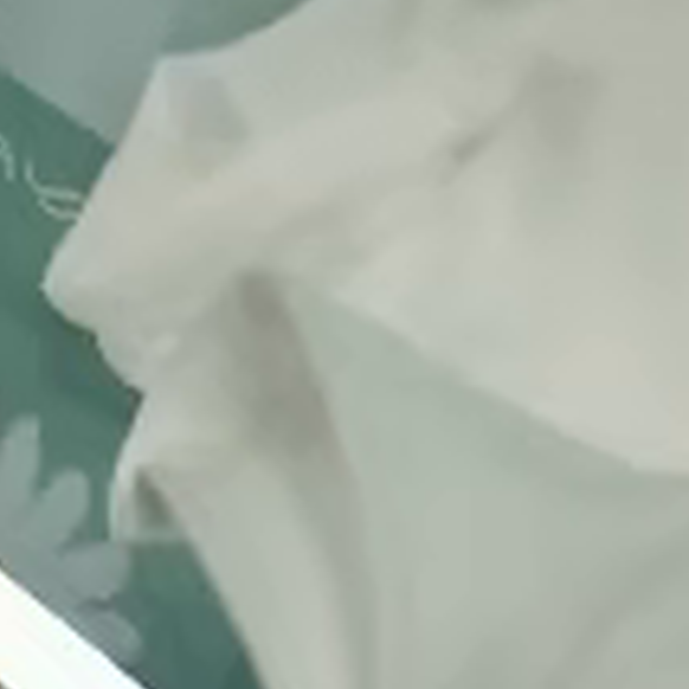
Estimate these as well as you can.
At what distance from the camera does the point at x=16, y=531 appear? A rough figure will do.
419 millimeters
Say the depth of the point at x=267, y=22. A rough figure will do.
367 millimeters
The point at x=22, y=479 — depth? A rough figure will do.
417 millimeters
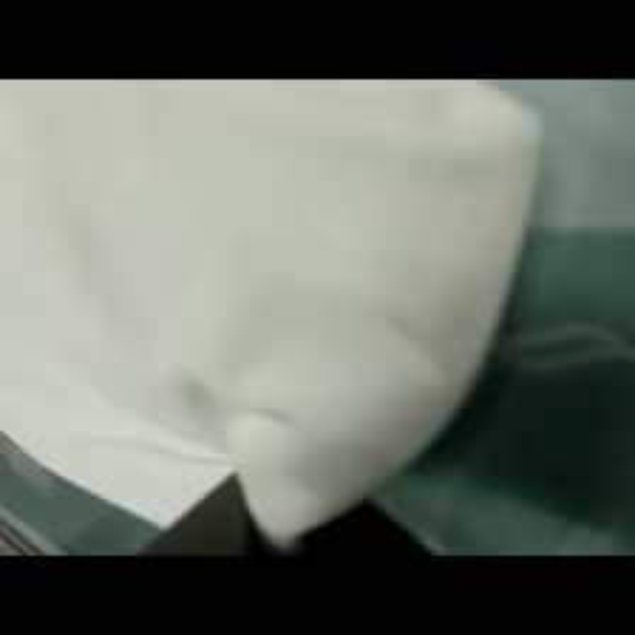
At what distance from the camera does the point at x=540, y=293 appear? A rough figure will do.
115 millimeters
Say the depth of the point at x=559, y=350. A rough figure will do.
117 millimeters
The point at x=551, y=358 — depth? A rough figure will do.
119 millimeters
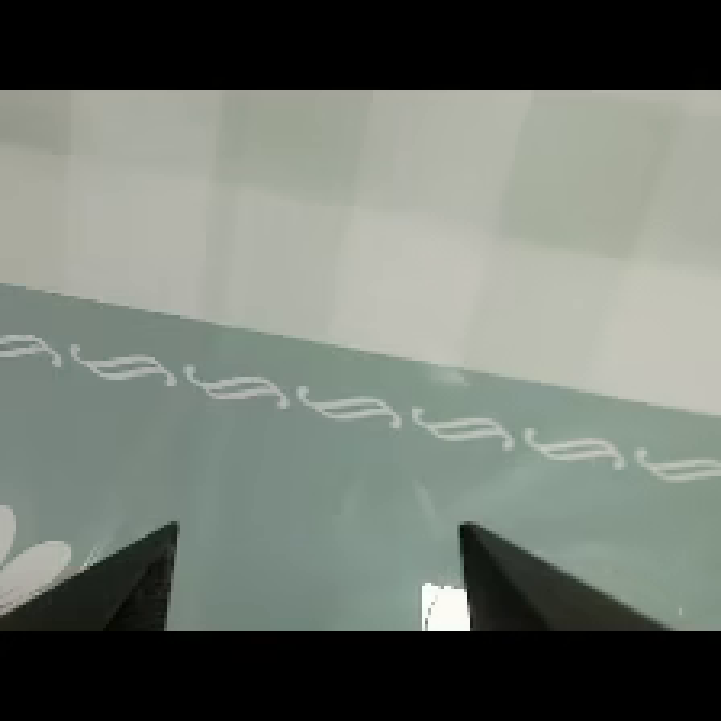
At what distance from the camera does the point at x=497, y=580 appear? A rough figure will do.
168 millimeters
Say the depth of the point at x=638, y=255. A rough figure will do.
227 millimeters
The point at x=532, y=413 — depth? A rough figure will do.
249 millimeters
